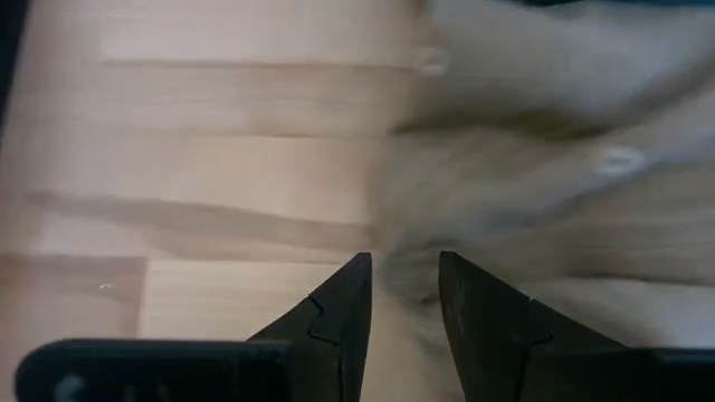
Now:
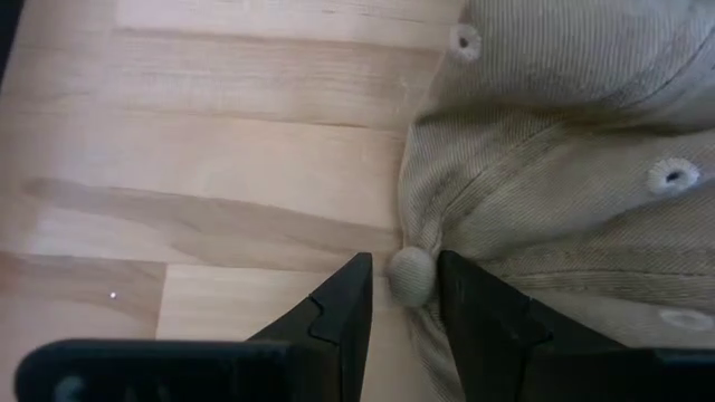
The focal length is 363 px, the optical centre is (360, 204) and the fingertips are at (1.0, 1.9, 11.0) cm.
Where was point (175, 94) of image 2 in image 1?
[150, 118]
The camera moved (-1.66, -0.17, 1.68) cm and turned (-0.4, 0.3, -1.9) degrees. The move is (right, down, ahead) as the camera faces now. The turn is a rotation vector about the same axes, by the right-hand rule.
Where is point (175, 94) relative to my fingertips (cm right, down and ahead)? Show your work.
Same point in image 1: (150, 118)
Lens distortion: small
Without the rotation = (150, 118) rotated by (0.4, -0.3, 1.9) degrees = (150, 108)
Disparity in x = 150 - 175 = -25 px
Pixels from centre = 150 - 360 = -210 px
Depth = (focal length * move right - pixels from centre * move ahead) / disparity = (363 * (-1.66) - (-210) * 1.68) / (-25) = (-602.58 - (-352.8)) / (-25) = -249.78 / (-25) = 10.0 cm
Right of the camera = (x - centre x) * depth / focal length = (175 - 360) * 10.0 / 363 = -5.1 cm
Down from the camera = (y - centre y) * depth / focal length = (94 - 204) * 10.0 / 363 = -3.0 cm
From the fingertips = (right, down, depth) - fingertips = (-5.1, -3.0, 10.0) - (1.0, 1.9, 11.0) = (-6.1, -4.9, -1.0) cm
Between the fingers? no
